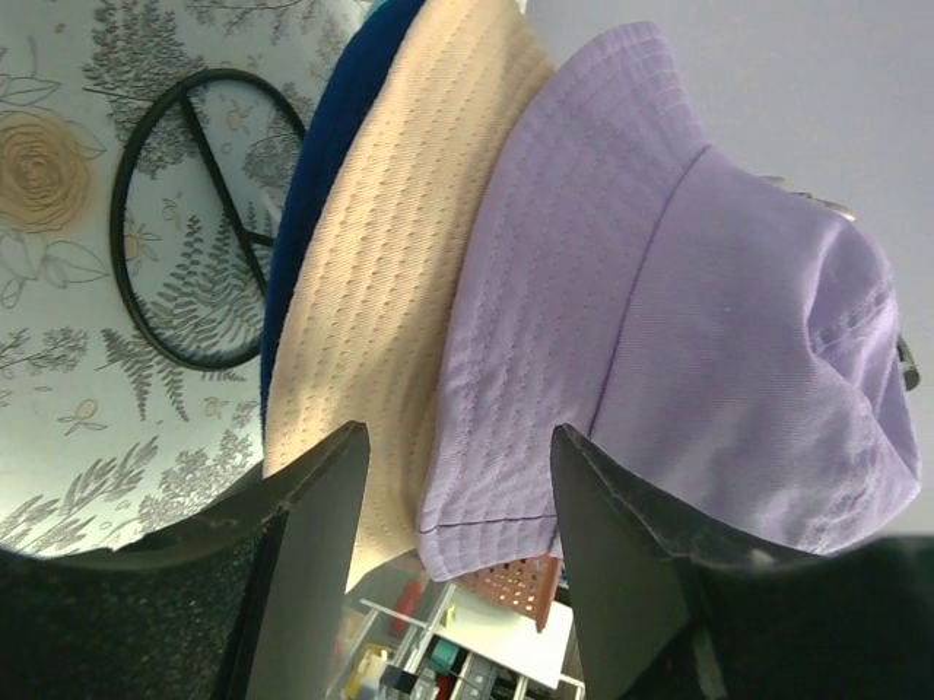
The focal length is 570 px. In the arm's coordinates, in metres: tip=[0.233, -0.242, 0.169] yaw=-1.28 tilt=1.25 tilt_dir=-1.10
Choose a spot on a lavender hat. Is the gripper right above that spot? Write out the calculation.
Lavender hat: pixel (660, 302)
Spot straight below the gripper: (333, 397)
Error right in the picture ≈ 0.062 m
Error up in the picture ≈ 0.011 m
Picture right, in the arm's axes = (cos(yaw), sin(yaw)) = (cos(-1.28), sin(-1.28)) = (0.287, -0.958)
Picture up, in the arm's axes = (-sin(yaw), cos(yaw)) = (0.958, 0.287)
Move = error right × picture right + error up × picture up = 0.062 × (0.287, -0.958) + 0.011 × (0.958, 0.287) = (0.028, -0.056) m
Goal = tip + move = (0.233, -0.242) + (0.028, -0.056) = (0.261, -0.298) m
Distance to move = √(0.028² + (-0.056)²) = 0.063 m
Lined up (within 0.02 m)? 0.063 ≥ 0.02, so no
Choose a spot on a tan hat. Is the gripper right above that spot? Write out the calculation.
Tan hat: pixel (361, 346)
Spot straight below the gripper: (333, 397)
Error right in the picture ≈ 0.010 m
Error up in the picture ≈ 0.013 m
Picture right, in the arm's axes = (cos(yaw), sin(yaw)) = (cos(-1.28), sin(-1.28)) = (0.287, -0.958)
Picture up, in the arm's axes = (-sin(yaw), cos(yaw)) = (0.958, 0.287)
Move = error right × picture right + error up × picture up = 0.010 × (0.287, -0.958) + 0.013 × (0.958, 0.287) = (0.015, -0.006) m
Goal = tip + move = (0.233, -0.242) + (0.015, -0.006) = (0.248, -0.248) m
Distance to move = √(0.015² + (-0.006)²) = 0.016 m
Lined up (within 0.02 m)? 0.016 < 0.02, so yes
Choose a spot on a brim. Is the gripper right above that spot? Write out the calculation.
Brim: pixel (604, 145)
Spot straight below the gripper: (333, 397)
Error right in the picture ≈ 0.088 m
Error up in the picture ≈ 0.048 m
Picture right, in the arm's axes = (cos(yaw), sin(yaw)) = (cos(-1.28), sin(-1.28)) = (0.287, -0.958)
Picture up, in the arm's axes = (-sin(yaw), cos(yaw)) = (0.958, 0.287)
Move = error right × picture right + error up × picture up = 0.088 × (0.287, -0.958) + 0.048 × (0.958, 0.287) = (0.071, -0.071) m
Goal = tip + move = (0.233, -0.242) + (0.071, -0.071) = (0.304, -0.313) m
Distance to move = √(0.071² + (-0.071)²) = 0.100 m
Lined up (within 0.02 m)? 0.100 ≥ 0.02, so no
